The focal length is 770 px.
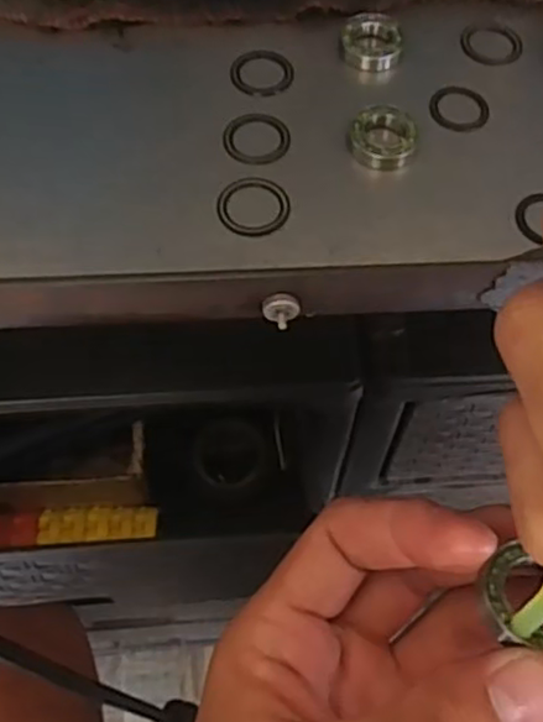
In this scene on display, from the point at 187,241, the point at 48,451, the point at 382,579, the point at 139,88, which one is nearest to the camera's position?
the point at 382,579

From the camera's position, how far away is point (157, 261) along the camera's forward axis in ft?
0.852

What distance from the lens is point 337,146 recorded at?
290 mm

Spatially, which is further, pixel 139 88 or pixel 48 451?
pixel 48 451

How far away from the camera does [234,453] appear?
47.8 cm

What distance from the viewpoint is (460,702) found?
177 millimetres

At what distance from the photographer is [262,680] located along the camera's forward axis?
0.210m

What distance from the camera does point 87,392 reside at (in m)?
0.367

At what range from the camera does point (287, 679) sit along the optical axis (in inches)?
8.28

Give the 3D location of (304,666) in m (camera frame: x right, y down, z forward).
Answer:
(0.009, 0.083, 0.213)

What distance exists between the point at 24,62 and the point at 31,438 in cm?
21.0

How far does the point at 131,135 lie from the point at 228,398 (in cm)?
14.4

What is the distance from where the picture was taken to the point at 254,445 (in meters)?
0.475

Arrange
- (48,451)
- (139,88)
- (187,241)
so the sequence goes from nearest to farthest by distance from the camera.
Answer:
(187,241) → (139,88) → (48,451)

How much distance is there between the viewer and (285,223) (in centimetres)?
27.0

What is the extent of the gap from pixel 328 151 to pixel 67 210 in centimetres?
9.9

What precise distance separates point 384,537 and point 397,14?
226 mm

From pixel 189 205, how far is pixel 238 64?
0.235 feet

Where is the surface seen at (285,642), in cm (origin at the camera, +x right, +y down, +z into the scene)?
(0.4, 7.7, 21.5)

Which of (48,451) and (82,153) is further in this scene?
(48,451)

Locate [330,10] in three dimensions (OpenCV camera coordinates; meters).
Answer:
(0.025, -0.148, 0.316)

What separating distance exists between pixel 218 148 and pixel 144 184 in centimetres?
3.2

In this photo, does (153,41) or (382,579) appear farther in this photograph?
(153,41)
